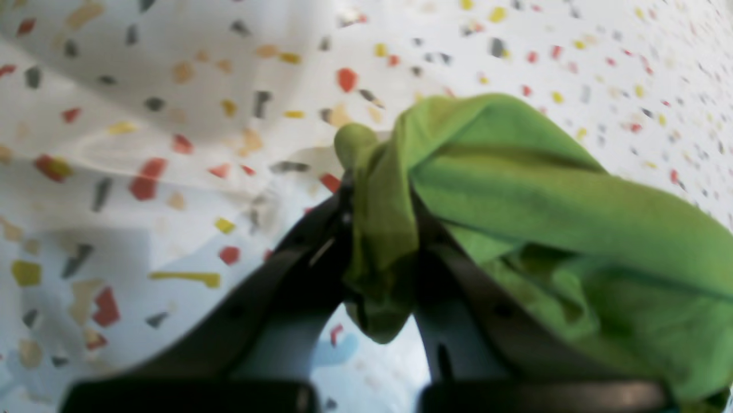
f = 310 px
- Determine whether point (x=119, y=193) is positioned farther from the camera than point (x=603, y=70). Yes or no?
- No.
- How much distance separates the camera from point (x=278, y=353), in metres? Tell me briefly.
- It's about 0.067 metres away.
- Which of point (x=699, y=170) and point (x=353, y=110) is the camera farther from? Tell me briefly.
- Point (x=699, y=170).
- Which is the far one, point (x=712, y=47) or point (x=154, y=36)? Tell me briefly.
- That would be point (x=712, y=47).
- Please estimate how far point (x=699, y=170) lies from point (x=353, y=110). [metres] Tell me briefly.
- Straight line: 0.350 metres.
- Estimate the distance that separates point (x=119, y=193) and point (x=154, y=36). [metres] Tell me briefly.
- Roughly 0.076 metres.
